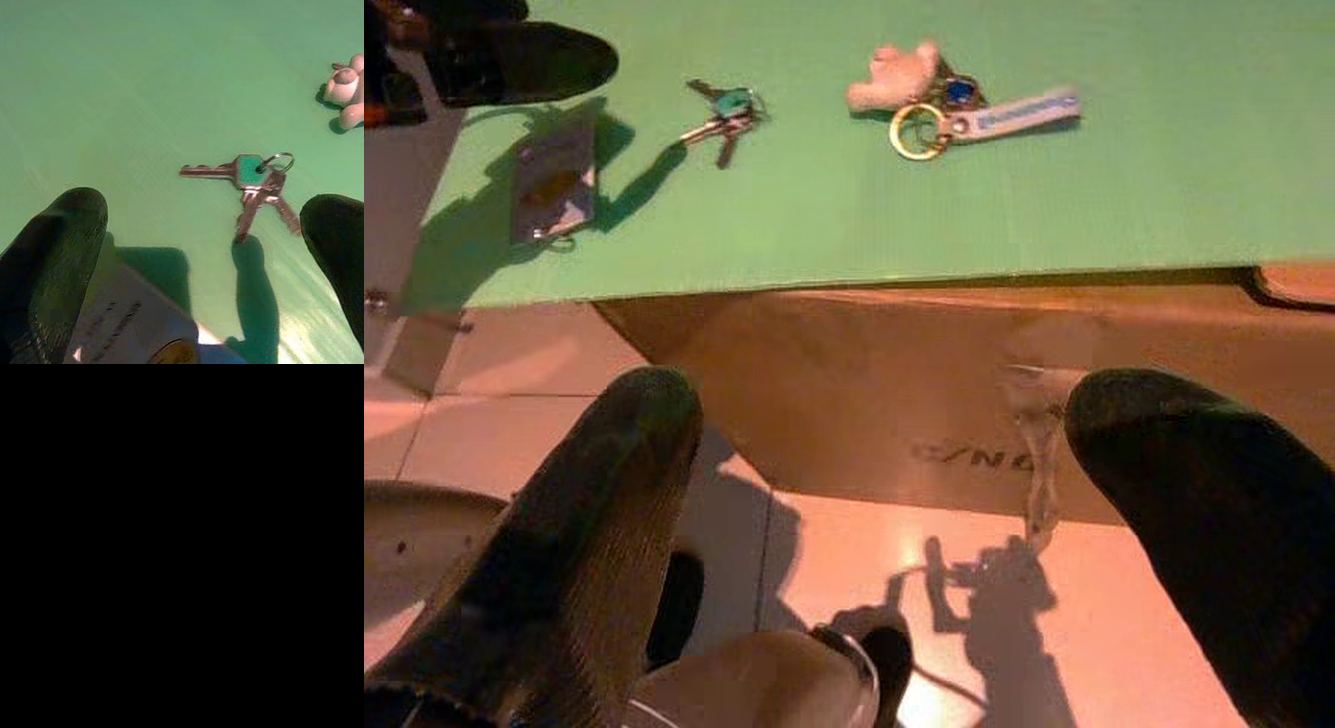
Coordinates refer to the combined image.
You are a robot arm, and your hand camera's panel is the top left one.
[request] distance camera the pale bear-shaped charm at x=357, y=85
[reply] 195 millimetres
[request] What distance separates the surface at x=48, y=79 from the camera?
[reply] 224 millimetres
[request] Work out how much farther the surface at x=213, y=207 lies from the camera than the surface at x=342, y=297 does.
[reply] 91 millimetres
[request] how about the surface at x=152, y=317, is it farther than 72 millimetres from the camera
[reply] yes
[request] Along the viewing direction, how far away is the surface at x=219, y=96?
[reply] 212 millimetres
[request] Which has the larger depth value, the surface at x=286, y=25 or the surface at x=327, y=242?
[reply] the surface at x=286, y=25
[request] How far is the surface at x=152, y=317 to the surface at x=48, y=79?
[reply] 168 millimetres
